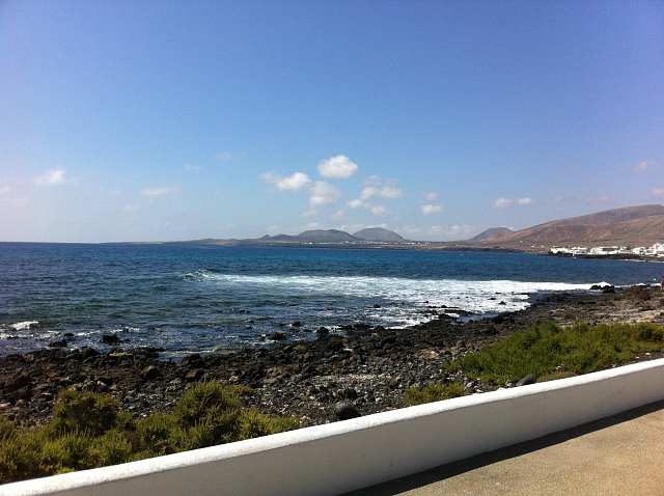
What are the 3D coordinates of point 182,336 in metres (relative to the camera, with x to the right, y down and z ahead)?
(-5.99, 3.55, 19.56)

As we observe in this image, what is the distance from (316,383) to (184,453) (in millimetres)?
8911

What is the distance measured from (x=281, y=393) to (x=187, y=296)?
2273 cm

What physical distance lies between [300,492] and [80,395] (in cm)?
403

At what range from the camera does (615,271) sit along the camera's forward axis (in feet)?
229

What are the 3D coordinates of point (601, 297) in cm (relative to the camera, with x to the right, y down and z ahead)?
(1847, 338, 3356)

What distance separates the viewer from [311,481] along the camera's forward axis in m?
3.68

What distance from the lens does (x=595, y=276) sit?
5884cm

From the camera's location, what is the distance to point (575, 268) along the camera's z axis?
77938 mm

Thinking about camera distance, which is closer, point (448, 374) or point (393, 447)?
point (393, 447)

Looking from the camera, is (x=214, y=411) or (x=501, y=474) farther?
(x=214, y=411)

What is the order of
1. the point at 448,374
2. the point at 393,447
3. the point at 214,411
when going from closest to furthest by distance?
the point at 393,447
the point at 214,411
the point at 448,374

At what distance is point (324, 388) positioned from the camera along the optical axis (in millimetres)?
11070

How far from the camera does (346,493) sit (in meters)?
3.83

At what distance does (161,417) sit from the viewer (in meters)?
6.24

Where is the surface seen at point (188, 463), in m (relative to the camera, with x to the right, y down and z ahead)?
(-0.95, 1.42, 3.24)

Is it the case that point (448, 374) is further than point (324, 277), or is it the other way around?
point (324, 277)

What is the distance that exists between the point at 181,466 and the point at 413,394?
6190mm

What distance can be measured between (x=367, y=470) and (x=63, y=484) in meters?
2.18

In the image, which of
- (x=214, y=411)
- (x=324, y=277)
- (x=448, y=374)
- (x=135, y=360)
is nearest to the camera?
(x=214, y=411)

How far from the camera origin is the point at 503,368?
37.7ft

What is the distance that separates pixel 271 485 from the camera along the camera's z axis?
352 cm

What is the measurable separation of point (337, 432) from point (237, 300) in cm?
2777
